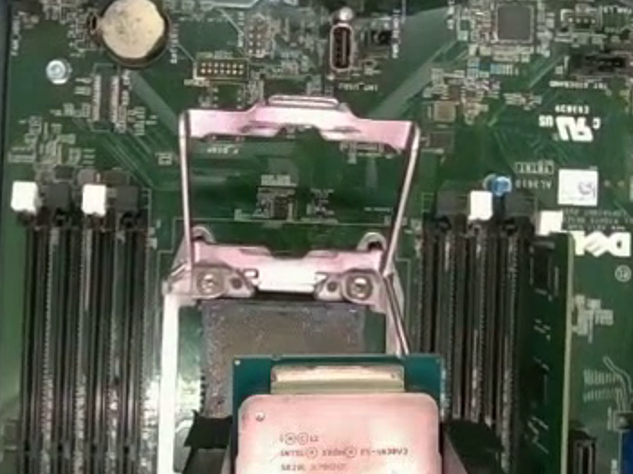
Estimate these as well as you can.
When the cpu at (336,471) and the open motherboard socket at (266,336) are compared by camera distance, the farther is the open motherboard socket.
The estimated distance from the point at (597,53) to the cpu at (336,471) is 15.8 centimeters.
Between the point at (527,215) and the open motherboard socket at (266,336), the distance is 8.9 centimeters.
The distance of the point at (186,6) from the point at (345,20) is about 5.2 centimeters.
The point at (345,20) has a depth from the camera of 21.7 centimeters.
A straight line from the point at (487,96) to the point at (136,370) would be 14.3 centimeters long.
In this image, the depth of the point at (136,370) is roughly 22.7 centimeters.
